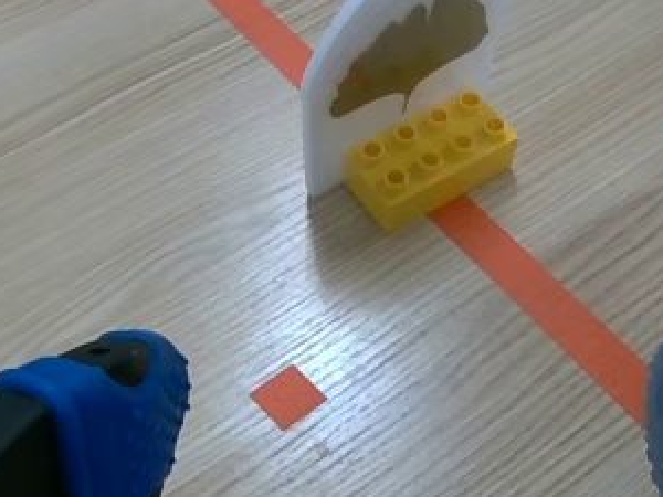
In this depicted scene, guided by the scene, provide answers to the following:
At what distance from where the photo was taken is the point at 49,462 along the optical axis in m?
0.095

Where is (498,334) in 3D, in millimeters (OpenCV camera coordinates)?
(60, 31, 312)

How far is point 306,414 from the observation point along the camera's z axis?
0.297 meters

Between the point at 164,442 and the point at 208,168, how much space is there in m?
0.255

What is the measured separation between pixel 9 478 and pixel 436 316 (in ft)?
0.788

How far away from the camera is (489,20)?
1.105ft

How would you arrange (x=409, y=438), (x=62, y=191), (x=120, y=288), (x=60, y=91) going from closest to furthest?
1. (x=409, y=438)
2. (x=120, y=288)
3. (x=62, y=191)
4. (x=60, y=91)

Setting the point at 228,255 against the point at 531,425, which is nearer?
the point at 531,425

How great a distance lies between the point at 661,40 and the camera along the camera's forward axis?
1.290ft

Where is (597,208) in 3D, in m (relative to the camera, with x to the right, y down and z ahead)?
(0.105, -0.015, 0.342)

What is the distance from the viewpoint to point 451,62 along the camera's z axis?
34.2 centimetres

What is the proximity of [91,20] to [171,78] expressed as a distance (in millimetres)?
57

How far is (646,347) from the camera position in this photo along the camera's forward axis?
1.002 feet

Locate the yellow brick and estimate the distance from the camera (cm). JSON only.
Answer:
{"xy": [434, 162], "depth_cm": 33.6}

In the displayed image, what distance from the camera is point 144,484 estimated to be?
112 millimetres

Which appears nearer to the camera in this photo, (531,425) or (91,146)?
(531,425)

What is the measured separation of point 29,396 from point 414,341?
0.739 ft

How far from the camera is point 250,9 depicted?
416 millimetres
